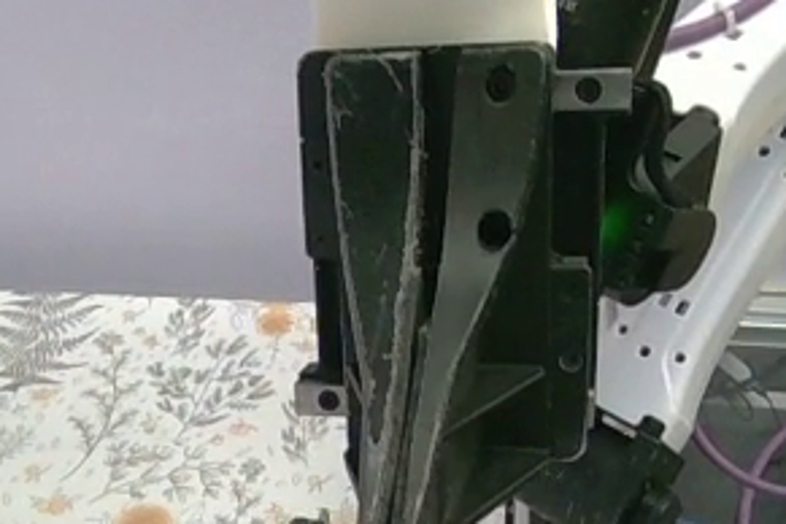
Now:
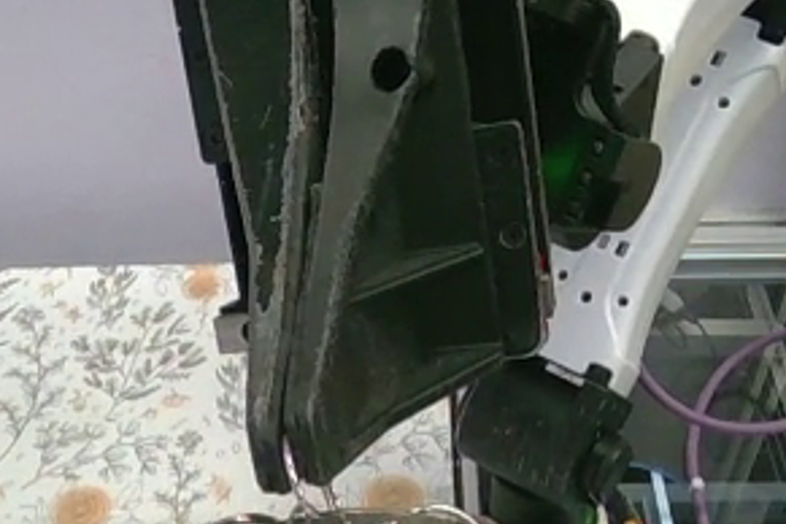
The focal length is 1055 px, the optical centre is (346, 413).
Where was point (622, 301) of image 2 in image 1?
[679, 358]
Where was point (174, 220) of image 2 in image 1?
[258, 259]
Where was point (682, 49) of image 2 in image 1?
[743, 126]
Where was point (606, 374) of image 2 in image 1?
[659, 426]
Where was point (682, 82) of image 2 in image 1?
[745, 154]
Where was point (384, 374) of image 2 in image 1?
moved
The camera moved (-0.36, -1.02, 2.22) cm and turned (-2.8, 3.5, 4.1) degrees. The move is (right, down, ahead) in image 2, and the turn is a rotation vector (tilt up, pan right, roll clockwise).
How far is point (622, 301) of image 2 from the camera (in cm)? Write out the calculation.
Match in image 1: (679, 358)
Lens distortion: small
With the camera's turn undone = (679, 358) rotated by (2.8, -3.5, -4.1) degrees = (604, 286)
Parallax in x = 604 − 622 = -18 px
Pixels from centre = 604 − 346 = 258 px
Depth = (focal length × move right − pixels from centre × move ahead) / parallax = (1055 × (-0.36) − 258 × 2.22) / (-18) = (-379.8 − 572.76) / (-18) = -952.56 / (-18) = 52.9 cm
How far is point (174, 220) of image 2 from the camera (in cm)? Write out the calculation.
Match in image 1: (258, 259)
Lens distortion: small
With the camera's turn undone = (258, 259) rotated by (2.8, -3.5, -4.1) degrees = (179, 214)
Parallax in y = 214 − 220 = -6 px, too small to triangulate
Estimated depth ≈ 87.1 cm
